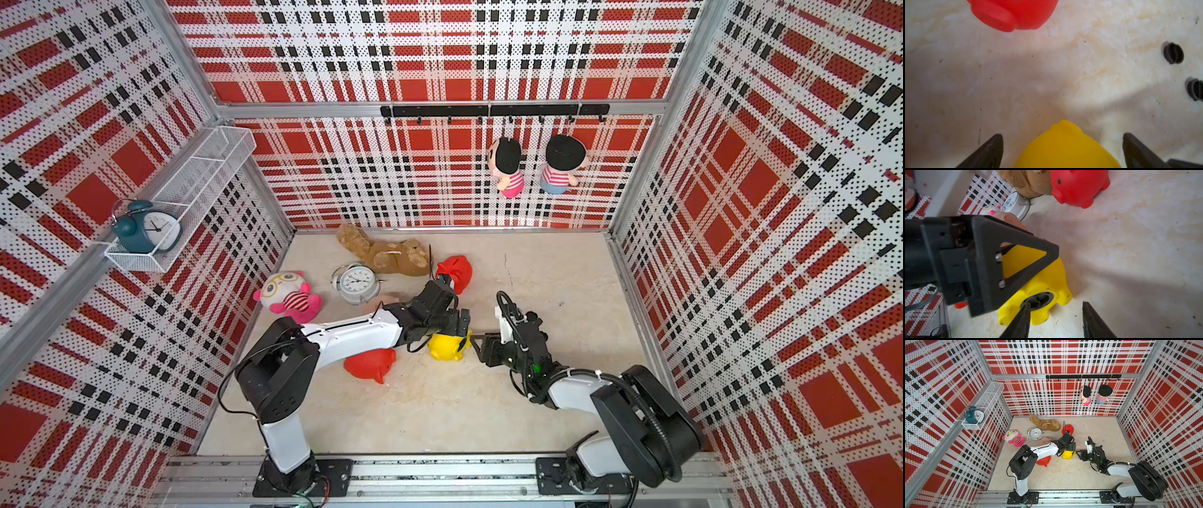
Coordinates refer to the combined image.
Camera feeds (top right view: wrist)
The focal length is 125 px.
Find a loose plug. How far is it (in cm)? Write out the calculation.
Pixel: (1173, 53)
Opposite edges: (1171, 42), (1175, 63)
Size in pixels = sqrt((1175 - 1171)^2 + (63 - 42)^2) = 21 px
Real size: about 3.4 cm
Depth = focal length * real size / size in pixels = 125 * 3.4 / 21 = 20.2 cm
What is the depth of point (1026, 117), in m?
0.154
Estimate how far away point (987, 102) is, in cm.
14.8
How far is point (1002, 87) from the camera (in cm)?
15.5
